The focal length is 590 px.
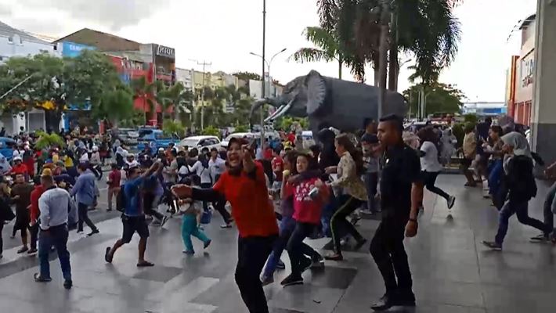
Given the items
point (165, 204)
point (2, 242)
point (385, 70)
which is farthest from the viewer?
point (385, 70)

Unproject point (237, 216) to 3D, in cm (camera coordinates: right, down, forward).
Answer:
(-31, 46, 452)

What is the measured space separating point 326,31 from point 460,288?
14634 millimetres

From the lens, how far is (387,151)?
17.2ft

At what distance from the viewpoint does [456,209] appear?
1123 centimetres

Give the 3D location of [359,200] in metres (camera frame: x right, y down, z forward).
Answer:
(0.98, 0.53, 7.04)

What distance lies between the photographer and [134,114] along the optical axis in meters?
47.1

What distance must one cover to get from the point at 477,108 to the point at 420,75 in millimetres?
61656

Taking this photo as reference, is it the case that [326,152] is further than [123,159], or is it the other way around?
[123,159]

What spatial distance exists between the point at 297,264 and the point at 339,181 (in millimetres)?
1048

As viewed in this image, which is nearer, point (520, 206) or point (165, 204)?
point (520, 206)

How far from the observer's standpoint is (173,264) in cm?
789

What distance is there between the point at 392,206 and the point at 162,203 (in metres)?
7.46

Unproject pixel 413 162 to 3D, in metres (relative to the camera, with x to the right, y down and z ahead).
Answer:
(1.19, 0.05, 5.16)

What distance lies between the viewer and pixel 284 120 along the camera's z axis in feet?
174

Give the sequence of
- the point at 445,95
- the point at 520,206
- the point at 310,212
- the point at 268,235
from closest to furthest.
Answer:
1. the point at 268,235
2. the point at 310,212
3. the point at 520,206
4. the point at 445,95

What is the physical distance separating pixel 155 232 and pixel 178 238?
0.78 m

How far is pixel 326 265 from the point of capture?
717 cm

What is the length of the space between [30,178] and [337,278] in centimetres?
1070

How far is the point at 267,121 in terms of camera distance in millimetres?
18656

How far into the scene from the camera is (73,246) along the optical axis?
933 cm

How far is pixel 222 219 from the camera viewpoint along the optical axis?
37.9ft
